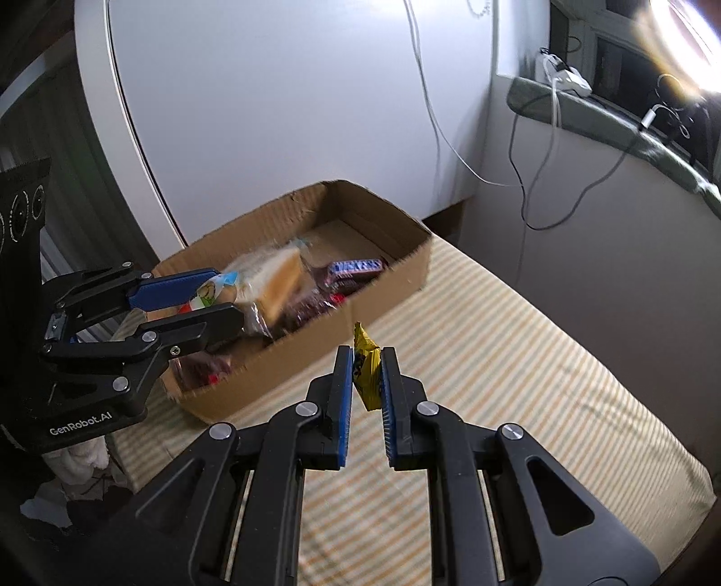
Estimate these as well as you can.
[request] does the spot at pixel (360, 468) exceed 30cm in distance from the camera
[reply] No.
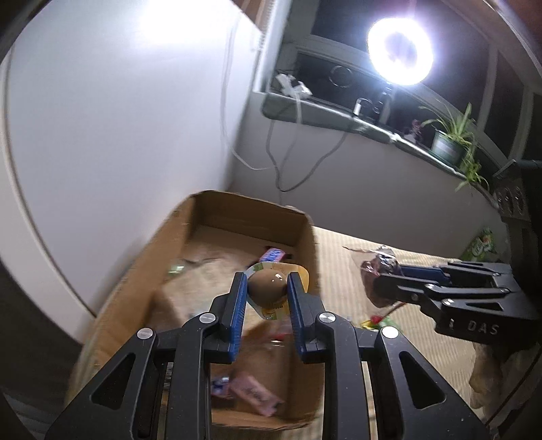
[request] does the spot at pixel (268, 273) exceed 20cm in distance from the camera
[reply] No.
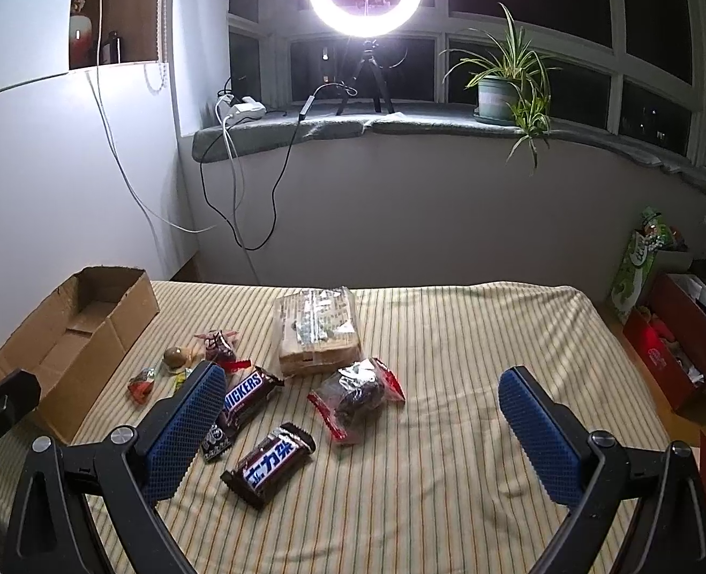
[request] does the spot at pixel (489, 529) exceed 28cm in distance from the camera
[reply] No.
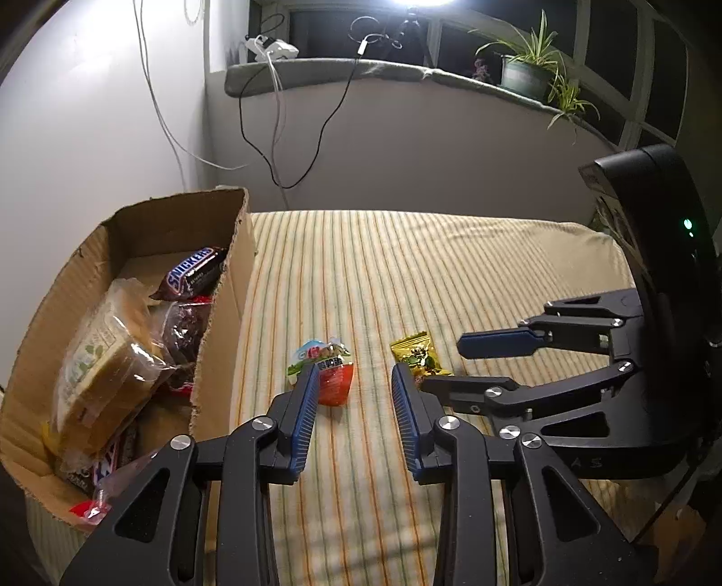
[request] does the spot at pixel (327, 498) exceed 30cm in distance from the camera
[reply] No.
